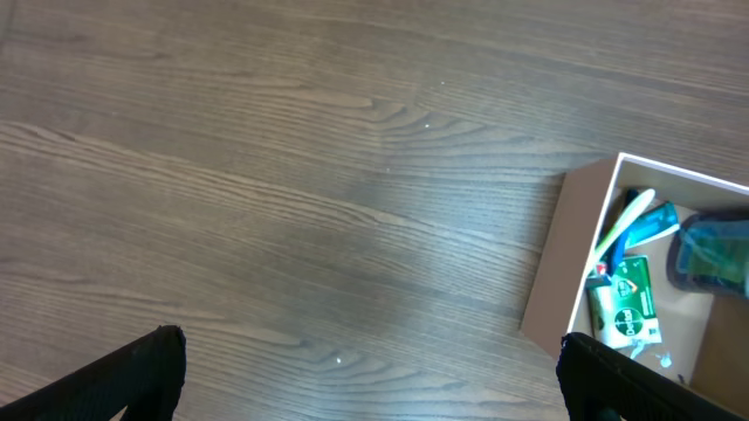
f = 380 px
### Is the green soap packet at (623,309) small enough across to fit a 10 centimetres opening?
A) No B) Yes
B

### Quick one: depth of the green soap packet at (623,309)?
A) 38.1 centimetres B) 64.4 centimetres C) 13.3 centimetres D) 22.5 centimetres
A

